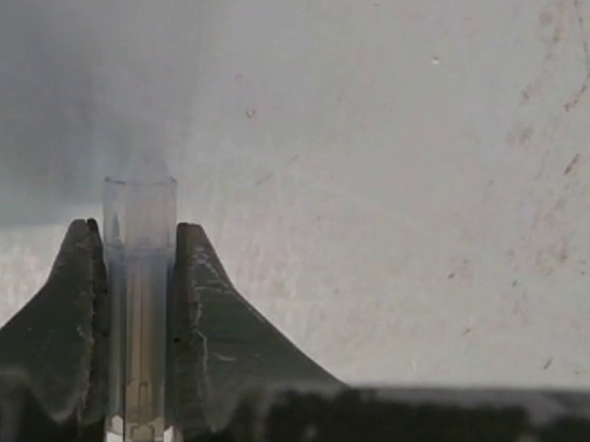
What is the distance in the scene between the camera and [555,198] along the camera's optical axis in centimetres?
21.4

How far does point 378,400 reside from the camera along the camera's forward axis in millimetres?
37

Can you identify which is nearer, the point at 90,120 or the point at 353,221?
the point at 90,120

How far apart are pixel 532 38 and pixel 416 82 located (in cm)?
3.2

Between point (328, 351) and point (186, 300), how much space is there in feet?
0.336

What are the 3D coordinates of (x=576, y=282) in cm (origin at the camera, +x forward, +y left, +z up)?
(23.2, -7.7, -1.6)

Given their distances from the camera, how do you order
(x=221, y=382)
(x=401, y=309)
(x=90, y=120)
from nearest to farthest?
(x=221, y=382) < (x=90, y=120) < (x=401, y=309)

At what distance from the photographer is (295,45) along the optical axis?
160 millimetres

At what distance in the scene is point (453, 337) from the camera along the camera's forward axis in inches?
8.63

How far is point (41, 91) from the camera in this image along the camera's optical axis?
0.139 m

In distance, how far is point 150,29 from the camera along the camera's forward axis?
14.4 cm

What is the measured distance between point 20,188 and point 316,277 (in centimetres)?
7.6

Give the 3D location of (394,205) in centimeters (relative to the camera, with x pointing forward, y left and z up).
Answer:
(19.1, -2.3, 0.4)

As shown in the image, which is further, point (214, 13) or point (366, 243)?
point (366, 243)

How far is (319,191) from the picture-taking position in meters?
0.179

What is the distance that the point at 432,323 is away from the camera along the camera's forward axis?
21.3cm

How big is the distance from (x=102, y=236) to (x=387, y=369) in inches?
4.02

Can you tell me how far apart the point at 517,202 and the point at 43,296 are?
141 millimetres

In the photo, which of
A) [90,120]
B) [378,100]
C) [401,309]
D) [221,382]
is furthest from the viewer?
[401,309]

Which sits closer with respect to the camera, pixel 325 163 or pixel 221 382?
pixel 221 382

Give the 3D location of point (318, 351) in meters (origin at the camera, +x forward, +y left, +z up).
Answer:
(0.199, -0.005, -0.032)

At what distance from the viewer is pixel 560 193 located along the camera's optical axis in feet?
0.703
